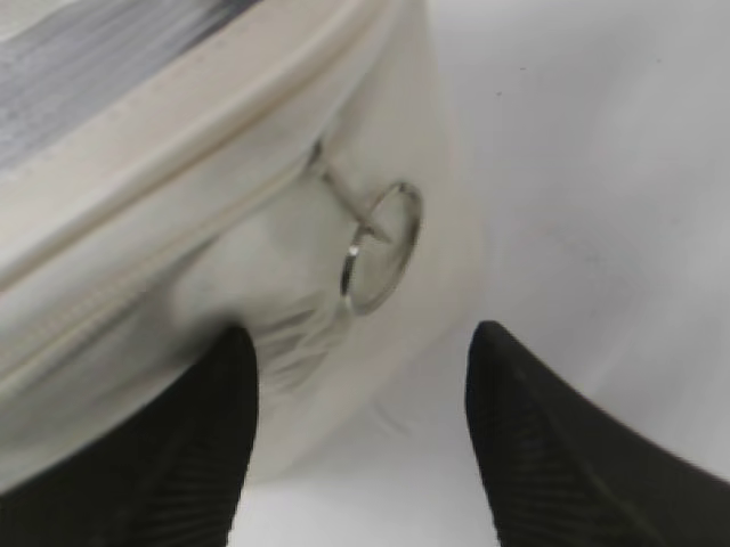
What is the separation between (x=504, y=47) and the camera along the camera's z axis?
0.269 metres

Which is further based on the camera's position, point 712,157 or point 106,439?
point 712,157

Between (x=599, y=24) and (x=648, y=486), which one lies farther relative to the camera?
(x=599, y=24)

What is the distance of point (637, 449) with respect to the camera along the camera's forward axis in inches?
2.88

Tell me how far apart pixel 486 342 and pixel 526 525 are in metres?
0.032

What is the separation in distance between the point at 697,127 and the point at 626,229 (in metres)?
0.052

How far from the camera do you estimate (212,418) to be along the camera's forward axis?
91mm

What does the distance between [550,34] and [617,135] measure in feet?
0.206

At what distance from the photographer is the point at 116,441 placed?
0.253 feet

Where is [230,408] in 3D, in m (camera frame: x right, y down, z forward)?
(-0.024, 0.028, 0.101)

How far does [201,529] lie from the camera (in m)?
0.085

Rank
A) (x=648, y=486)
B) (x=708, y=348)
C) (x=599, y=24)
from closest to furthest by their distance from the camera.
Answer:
(x=648, y=486), (x=708, y=348), (x=599, y=24)

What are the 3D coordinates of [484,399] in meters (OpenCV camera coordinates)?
(0.022, 0.028, 0.106)

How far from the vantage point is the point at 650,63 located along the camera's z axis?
0.242 metres

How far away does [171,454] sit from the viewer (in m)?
0.074

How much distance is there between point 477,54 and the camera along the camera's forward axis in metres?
0.271

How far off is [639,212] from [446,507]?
134mm

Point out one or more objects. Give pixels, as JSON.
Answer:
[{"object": "zipper", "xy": [381, 235]}]
